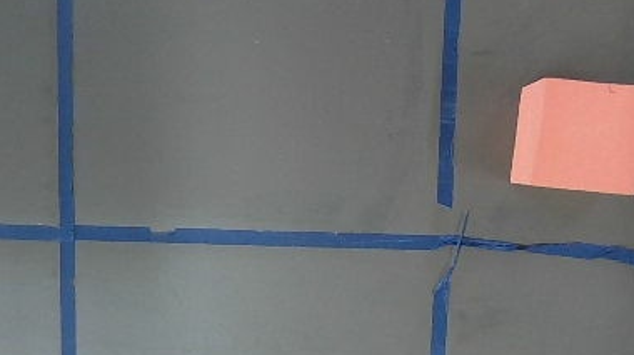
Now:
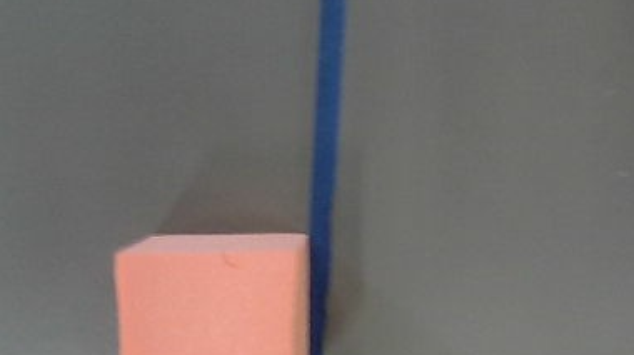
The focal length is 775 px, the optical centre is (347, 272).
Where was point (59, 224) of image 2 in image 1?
out of view
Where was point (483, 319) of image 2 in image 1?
[174, 141]
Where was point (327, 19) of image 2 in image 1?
out of view
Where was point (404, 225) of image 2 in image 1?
[119, 79]
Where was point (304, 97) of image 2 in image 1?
out of view
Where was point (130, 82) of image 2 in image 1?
out of view
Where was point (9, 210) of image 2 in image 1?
out of view
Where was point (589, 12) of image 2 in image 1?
out of view
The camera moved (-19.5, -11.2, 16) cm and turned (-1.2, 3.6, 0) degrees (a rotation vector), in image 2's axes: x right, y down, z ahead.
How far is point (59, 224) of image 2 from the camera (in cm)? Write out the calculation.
Match in image 1: out of view, so can't triangulate
Estimated depth ≈ 30.5 cm
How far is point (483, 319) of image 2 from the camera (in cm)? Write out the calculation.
Match in image 1: (174, 141)
Lens distortion: small
Corrected for the turn = (174, 141) rotated by (1.2, -3.6, 0) degrees = (121, 122)
Disparity in x = 121 - 483 = -362 px
Pixels from centre = 121 - 347 = -226 px
Depth = (focal length × move right - pixels from centre × move ahead) / disparity = (775 × (-19.5) - (-226) × 16) / (-362) = (-15112.5 - (-3616)) / (-362) = -11496.5 / (-362) = 31.8 cm
